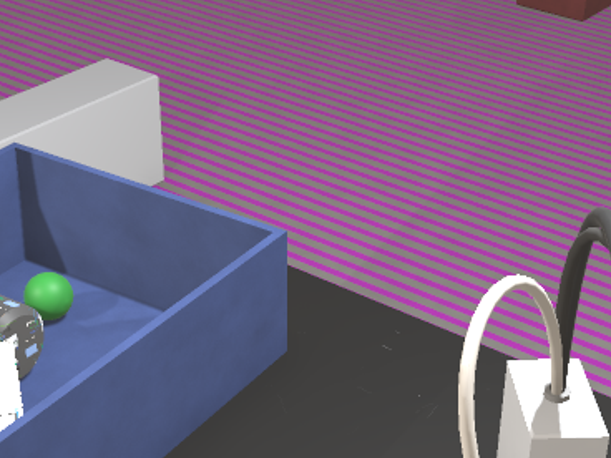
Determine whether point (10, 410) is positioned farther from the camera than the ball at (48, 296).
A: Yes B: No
B
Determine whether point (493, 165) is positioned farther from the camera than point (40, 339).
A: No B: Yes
B
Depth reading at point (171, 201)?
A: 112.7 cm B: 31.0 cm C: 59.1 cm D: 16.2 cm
A
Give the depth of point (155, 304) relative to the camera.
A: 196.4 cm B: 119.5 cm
B
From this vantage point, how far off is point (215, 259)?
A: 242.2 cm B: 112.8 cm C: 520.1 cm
B
